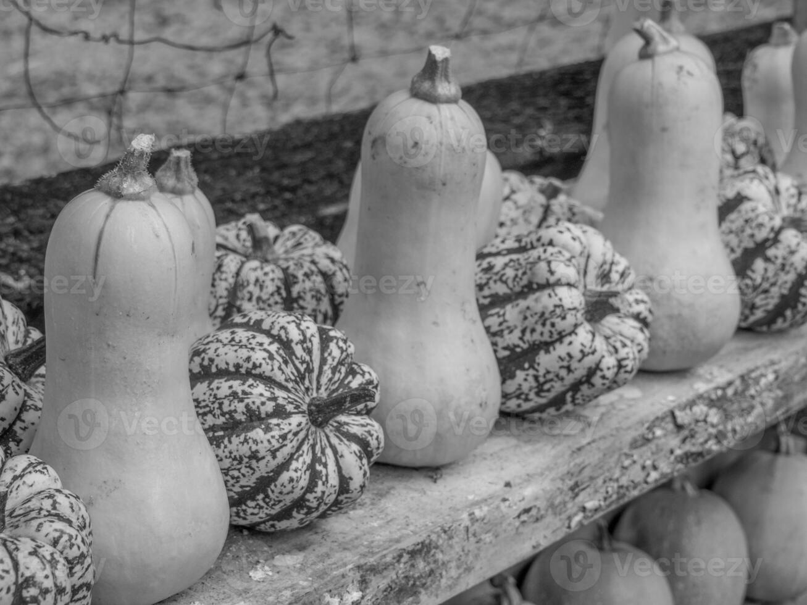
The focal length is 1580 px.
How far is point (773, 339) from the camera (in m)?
1.15
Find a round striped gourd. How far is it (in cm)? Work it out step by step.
Pixel: (286, 416)
Edge pixels: (252, 312), (318, 516)
Size in pixels = sqrt((318 - 252)^2 + (516 - 312)^2) = 214 px
True size: about 11.5 cm
Depth = focal length * true size / size in pixels = 1580 * 11.5 / 214 = 84.9 cm
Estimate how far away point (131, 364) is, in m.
0.78
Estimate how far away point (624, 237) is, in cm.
105.8
